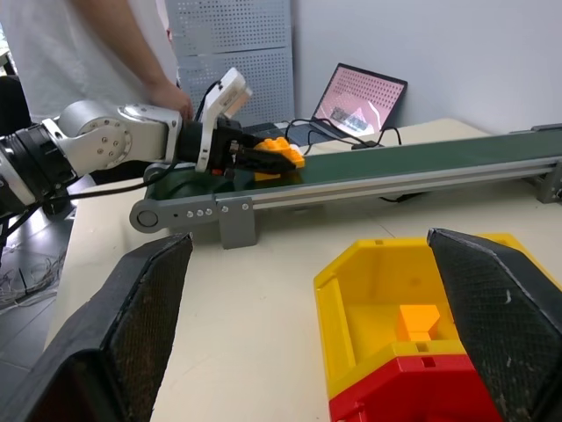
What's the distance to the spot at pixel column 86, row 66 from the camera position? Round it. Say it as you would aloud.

Seventy-four centimetres.

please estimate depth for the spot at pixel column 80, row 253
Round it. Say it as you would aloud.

Forty-five centimetres.

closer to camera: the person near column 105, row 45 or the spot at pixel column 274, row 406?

The spot at pixel column 274, row 406.

